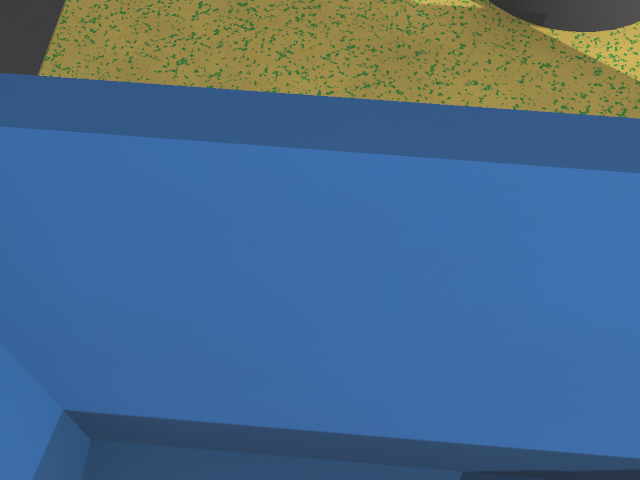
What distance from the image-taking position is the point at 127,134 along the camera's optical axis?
134 millimetres

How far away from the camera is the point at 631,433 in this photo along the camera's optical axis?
25.8 centimetres

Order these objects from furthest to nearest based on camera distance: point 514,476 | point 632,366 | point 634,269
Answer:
point 514,476 > point 632,366 > point 634,269

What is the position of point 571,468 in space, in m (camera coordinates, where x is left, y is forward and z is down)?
(-0.097, 0.303, 0.088)

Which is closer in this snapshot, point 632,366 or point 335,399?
point 632,366

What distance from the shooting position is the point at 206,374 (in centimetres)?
24.1

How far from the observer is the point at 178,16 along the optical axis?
0.45 metres

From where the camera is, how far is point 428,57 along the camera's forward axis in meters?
0.43

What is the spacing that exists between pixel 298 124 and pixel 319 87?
0.29 m

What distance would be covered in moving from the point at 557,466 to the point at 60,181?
23.0 cm

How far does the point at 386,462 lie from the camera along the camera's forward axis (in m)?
0.32

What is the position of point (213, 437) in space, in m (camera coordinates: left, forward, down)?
(0.042, 0.306, 0.077)

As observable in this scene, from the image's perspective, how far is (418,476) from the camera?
12.60 inches

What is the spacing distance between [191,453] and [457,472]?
109 mm

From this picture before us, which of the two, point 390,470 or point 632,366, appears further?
point 390,470

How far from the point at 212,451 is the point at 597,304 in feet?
0.64

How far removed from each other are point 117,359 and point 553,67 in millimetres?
301

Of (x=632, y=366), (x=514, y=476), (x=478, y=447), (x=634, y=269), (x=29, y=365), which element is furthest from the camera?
(x=514, y=476)

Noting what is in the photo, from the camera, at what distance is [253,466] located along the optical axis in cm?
32.1

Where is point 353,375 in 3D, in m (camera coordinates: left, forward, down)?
(-0.010, 0.231, 0.040)

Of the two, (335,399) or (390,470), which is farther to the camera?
(390,470)

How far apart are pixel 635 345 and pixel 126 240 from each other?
0.12m

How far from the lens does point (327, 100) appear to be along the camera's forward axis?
0.454 feet
